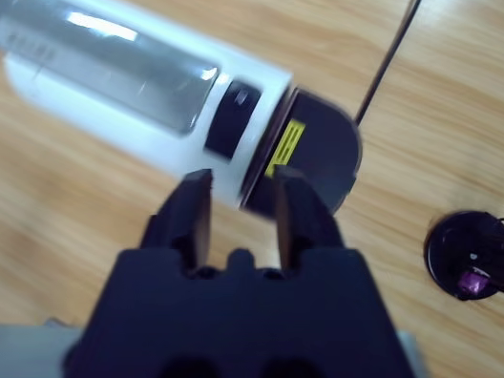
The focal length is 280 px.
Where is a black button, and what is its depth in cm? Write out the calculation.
Position in the image: (234, 118)
Edges: (214, 153), (247, 84)
Apparent span = sqrt((247 - 214)^2 + (153 - 84)^2) = 76 px
Actual span ≈ 4.6 cm
Distance from the camera = focal length * actual span / apparent span = 280 * 4.6 / 76 = 16.9 cm
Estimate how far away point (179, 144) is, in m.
0.180
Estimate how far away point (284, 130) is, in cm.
22.0
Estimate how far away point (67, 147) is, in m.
0.416
